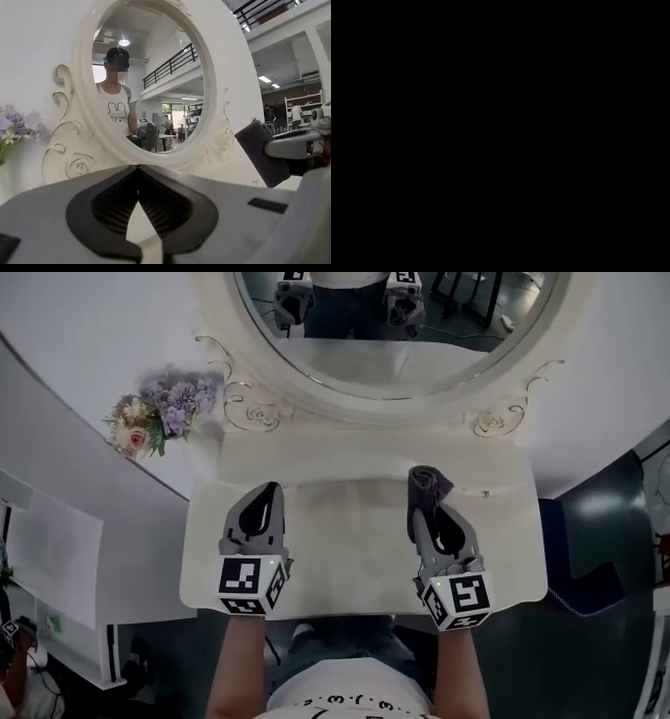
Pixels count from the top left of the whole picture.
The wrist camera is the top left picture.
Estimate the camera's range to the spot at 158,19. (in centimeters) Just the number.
37.9

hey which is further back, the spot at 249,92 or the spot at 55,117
spot at 249,92

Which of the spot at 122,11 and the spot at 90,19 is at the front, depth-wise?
spot at 90,19

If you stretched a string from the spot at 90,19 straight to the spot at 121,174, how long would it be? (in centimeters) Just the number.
37.0

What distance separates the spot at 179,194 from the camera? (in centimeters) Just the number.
6.8

